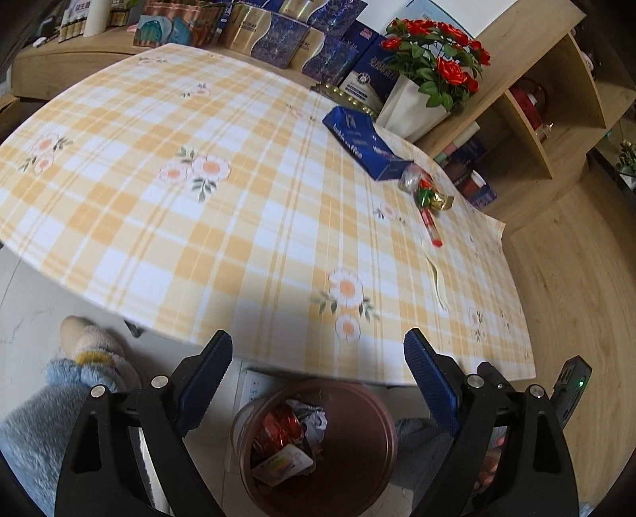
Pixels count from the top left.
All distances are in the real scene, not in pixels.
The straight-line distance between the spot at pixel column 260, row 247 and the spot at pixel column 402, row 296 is 0.16 m.
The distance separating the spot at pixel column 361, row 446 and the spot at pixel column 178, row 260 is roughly 0.44 m.
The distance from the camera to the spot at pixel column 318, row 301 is 0.20 m.
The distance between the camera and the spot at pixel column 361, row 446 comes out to 0.36 m.
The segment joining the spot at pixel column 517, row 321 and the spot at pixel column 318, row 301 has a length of 0.64 m.
